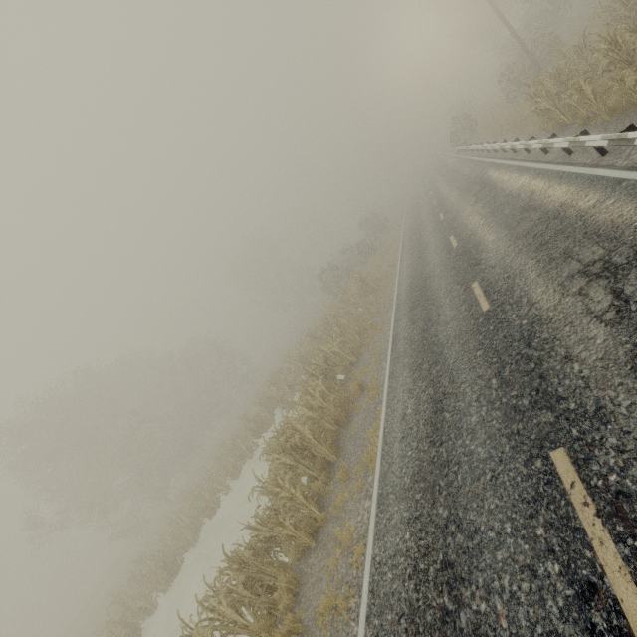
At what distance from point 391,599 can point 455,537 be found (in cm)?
135

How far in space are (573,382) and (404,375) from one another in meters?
4.73

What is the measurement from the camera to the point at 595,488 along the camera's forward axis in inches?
131

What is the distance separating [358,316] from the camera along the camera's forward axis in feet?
68.1

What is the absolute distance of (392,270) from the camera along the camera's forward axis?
2119 cm

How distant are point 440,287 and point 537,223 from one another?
338 cm

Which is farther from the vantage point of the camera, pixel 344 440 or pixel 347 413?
pixel 347 413

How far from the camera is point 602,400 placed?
3859 mm

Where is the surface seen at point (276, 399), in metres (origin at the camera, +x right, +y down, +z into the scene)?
(-2.63, 5.05, 19.83)

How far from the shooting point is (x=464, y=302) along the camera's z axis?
8.67 metres

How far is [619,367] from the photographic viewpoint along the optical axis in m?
3.96

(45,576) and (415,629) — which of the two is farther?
(45,576)

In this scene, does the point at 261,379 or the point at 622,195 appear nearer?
the point at 622,195

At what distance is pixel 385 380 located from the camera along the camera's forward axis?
9.89m

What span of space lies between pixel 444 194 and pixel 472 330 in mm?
18021

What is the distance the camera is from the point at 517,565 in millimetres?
3453

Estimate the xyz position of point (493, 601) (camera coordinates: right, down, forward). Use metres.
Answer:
(1.88, 3.04, 3.42)

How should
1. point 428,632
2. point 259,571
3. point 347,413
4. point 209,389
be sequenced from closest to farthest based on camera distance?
point 428,632 → point 259,571 → point 347,413 → point 209,389

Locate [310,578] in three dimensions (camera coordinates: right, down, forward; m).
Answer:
(-0.18, 5.54, 6.77)

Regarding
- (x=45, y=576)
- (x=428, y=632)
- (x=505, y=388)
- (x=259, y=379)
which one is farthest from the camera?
(x=45, y=576)
